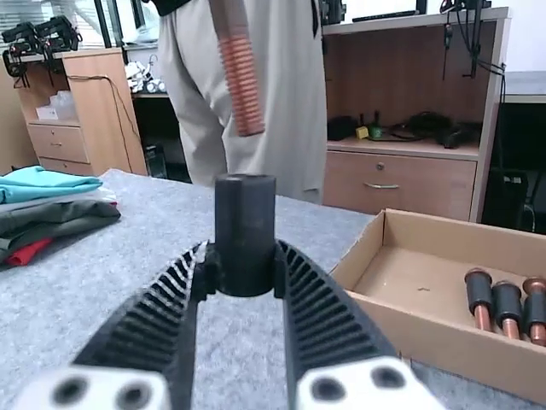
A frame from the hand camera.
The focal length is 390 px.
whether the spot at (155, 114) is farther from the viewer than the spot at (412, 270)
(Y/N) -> Y.
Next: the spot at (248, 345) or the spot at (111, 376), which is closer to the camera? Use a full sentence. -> Comparing how far the spot at (248, 345) and the spot at (111, 376) are from the camera, the nearer is the spot at (111, 376).
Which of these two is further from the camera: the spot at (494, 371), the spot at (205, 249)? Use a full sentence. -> Between the spot at (205, 249) and the spot at (494, 371), the one that lies farther from the camera is the spot at (494, 371).
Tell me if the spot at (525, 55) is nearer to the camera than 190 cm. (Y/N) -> Y.
